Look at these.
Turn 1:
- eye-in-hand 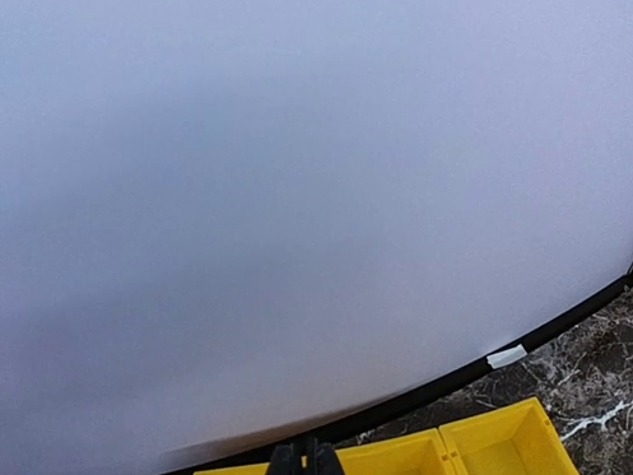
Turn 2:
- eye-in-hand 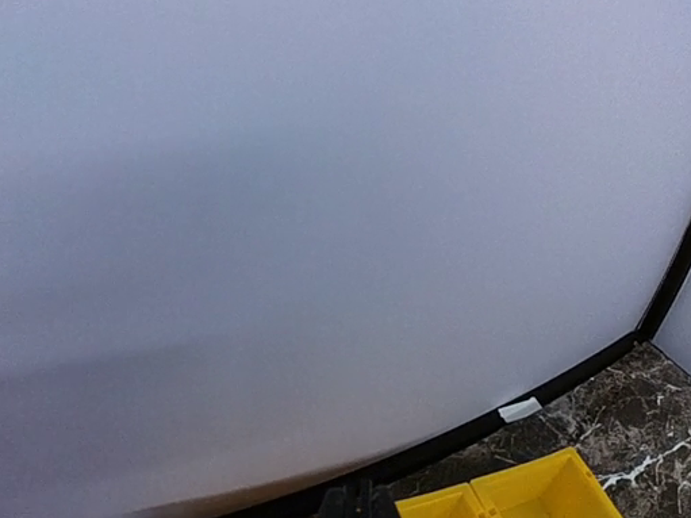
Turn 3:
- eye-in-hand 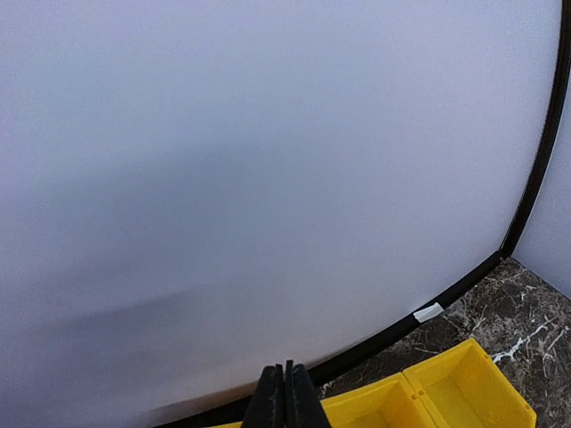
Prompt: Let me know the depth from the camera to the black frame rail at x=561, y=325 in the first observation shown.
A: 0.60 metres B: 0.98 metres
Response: A

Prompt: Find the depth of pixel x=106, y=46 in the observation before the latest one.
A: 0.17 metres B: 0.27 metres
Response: A

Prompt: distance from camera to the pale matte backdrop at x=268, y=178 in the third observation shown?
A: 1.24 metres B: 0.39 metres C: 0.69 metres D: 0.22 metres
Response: D

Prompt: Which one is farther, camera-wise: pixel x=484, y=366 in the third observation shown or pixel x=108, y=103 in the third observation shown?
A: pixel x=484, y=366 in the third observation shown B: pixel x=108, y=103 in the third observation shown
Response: A

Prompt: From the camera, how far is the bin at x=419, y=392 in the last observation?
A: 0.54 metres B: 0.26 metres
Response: B

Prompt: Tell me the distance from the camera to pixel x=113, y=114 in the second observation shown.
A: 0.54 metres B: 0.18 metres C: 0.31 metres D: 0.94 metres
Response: B

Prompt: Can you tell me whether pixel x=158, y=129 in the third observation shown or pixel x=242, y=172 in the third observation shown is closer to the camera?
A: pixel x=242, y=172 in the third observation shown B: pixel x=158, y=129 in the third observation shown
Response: B

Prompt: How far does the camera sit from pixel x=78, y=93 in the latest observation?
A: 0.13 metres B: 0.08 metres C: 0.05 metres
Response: A

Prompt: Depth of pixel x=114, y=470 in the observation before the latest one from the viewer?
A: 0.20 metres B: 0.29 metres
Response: B

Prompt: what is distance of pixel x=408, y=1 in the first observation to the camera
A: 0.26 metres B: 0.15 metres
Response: A

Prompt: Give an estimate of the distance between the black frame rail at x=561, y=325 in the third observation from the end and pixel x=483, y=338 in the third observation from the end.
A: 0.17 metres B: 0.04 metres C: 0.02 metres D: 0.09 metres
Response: A

